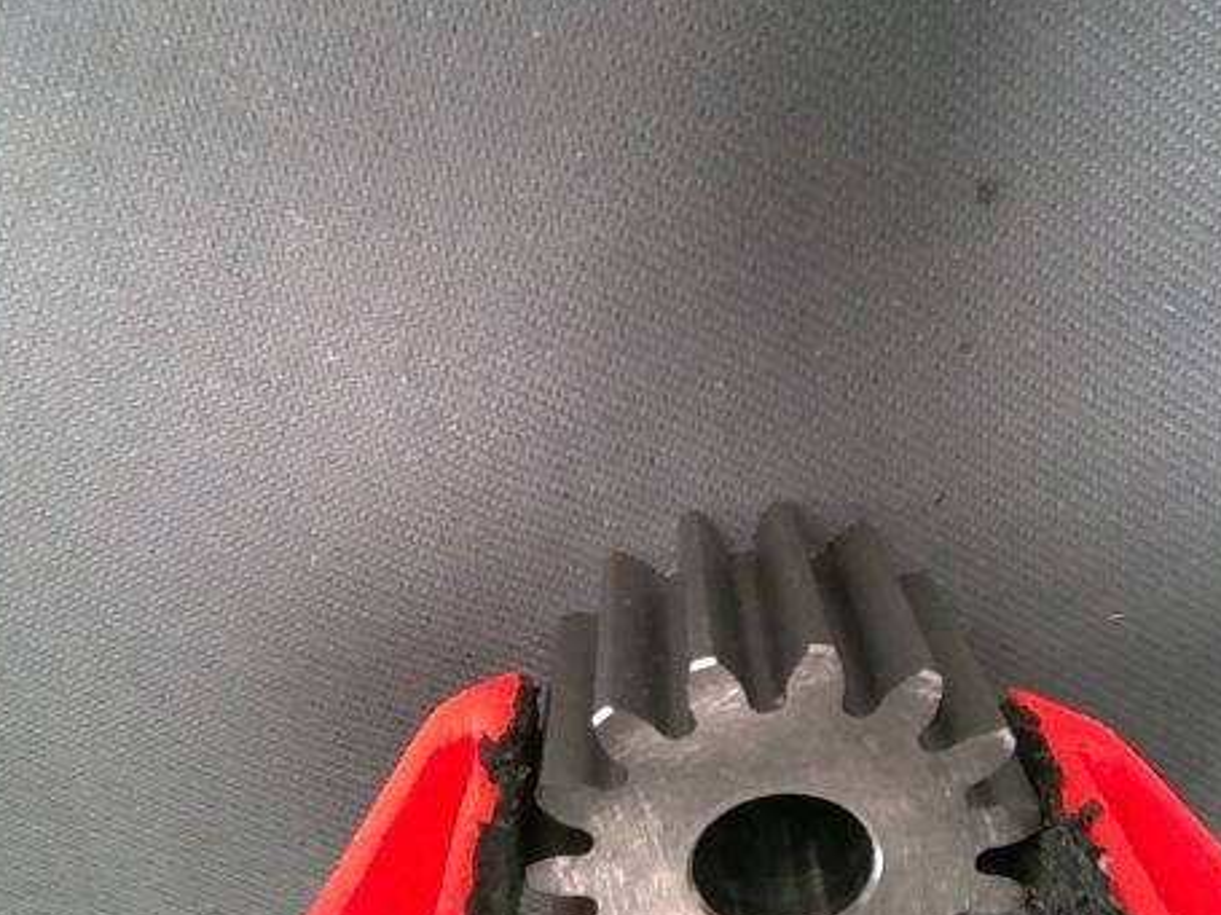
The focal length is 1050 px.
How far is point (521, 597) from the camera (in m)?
0.098
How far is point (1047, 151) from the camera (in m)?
0.083
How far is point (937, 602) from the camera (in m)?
0.094
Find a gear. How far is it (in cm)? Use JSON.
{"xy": [779, 747], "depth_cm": 7.7}
